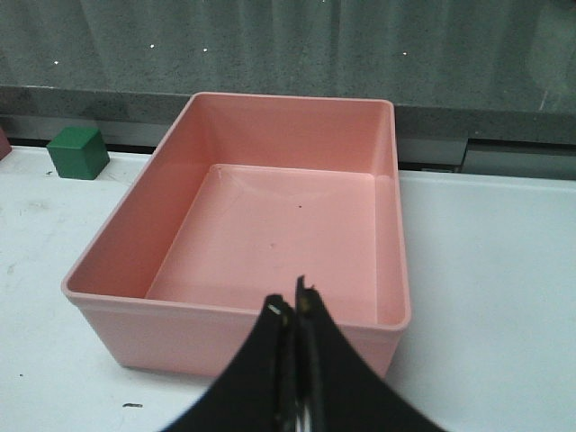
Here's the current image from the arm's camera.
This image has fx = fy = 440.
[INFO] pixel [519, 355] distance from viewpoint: 37.7 centimeters
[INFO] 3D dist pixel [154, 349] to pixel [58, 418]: 9.2 centimeters
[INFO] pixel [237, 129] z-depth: 56.2 centimeters
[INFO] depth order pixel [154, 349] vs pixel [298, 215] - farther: Pixel [298, 215]
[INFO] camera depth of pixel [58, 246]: 49.1 centimeters
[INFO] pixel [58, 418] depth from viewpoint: 34.6 centimeters
